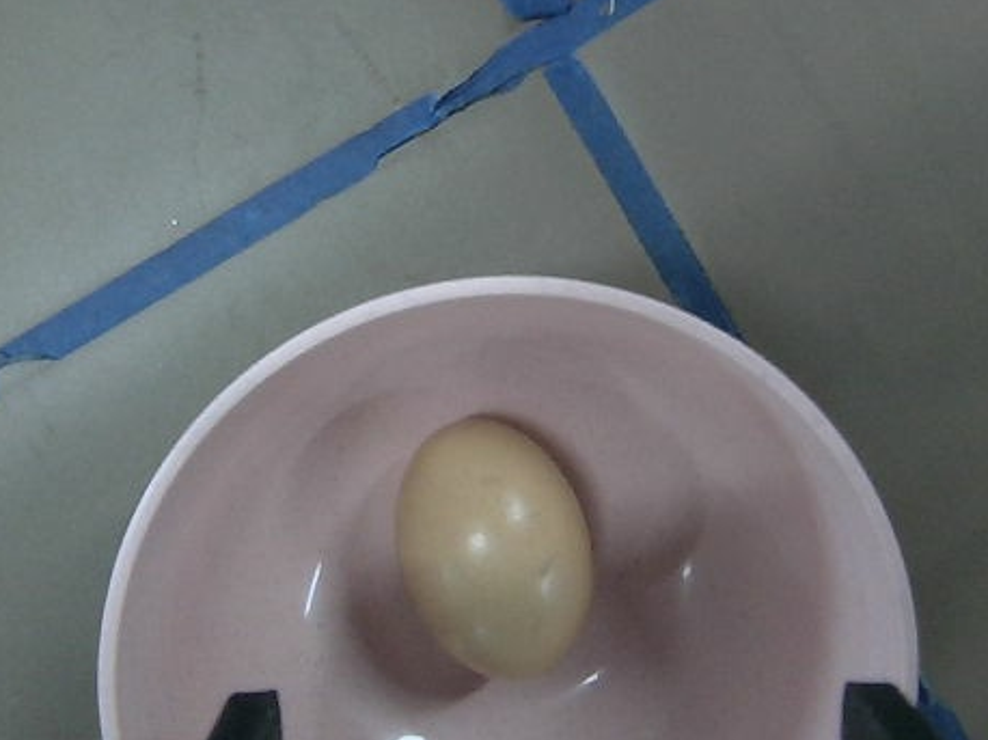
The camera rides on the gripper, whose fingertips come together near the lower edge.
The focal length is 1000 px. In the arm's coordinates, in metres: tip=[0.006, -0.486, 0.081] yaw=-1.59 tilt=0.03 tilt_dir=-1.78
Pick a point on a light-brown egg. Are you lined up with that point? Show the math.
Light-brown egg: pixel (495, 544)
Going straight down, the gripper lands at: (529, 609)
Offset right in the image ≈ -0.007 m
Offset up in the image ≈ 0.014 m
Image right, in the arm's axes = (cos(yaw), sin(yaw)) = (cos(-1.59), sin(-1.59)) = (-0.019, -1.000)
Image up, in the arm's axes = (-sin(yaw), cos(yaw)) = (1.000, -0.019)
Move = offset right × image right + offset up × image up = -0.007 × (-0.019, -1.000) + 0.014 × (1.000, -0.019) = (0.014, 0.007) m
New position = tip + move = (0.006, -0.486) + (0.014, 0.007) = (0.020, -0.479) m
Length of the move = √(0.014² + 0.007²) = 0.016 m
Lined up (within 0.02 m)? 0.016 < 0.02, so yes
